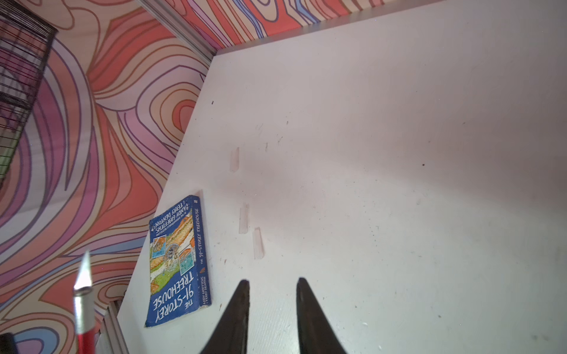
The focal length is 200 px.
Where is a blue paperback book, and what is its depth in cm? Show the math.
Position in the image: (180, 291)
Endpoints: (167, 210), (178, 316)
Size in pixels = √((178 - 167)² + (316 - 210)²) = 107 px
Actual size ≈ 19.4 cm
Depth = focal length · actual size / size in pixels = 200 · 19.4 / 107 = 36.3 cm
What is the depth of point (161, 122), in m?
0.560
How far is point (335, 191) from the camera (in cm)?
26.4
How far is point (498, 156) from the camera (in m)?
0.182
